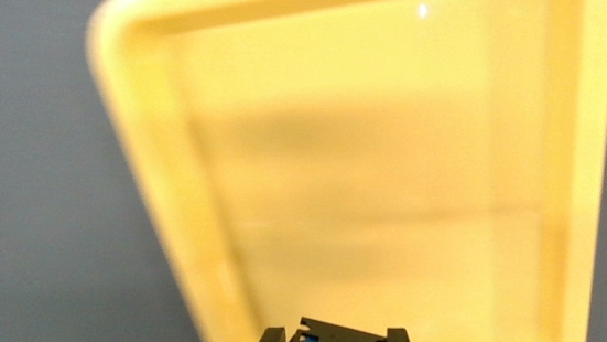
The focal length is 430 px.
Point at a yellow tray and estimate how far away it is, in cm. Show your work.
Position in the image: (360, 128)
Edges: (119, 133), (600, 180)
Span in pixels = √((600 - 119)² + (180 - 133)²) = 483 px
Actual span ≈ 27.1 cm
Distance = focal length × actual span / span in pixels = 430 × 27.1 / 483 = 24.1 cm
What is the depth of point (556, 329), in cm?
27.7
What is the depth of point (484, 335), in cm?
31.2
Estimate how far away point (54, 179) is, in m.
0.312
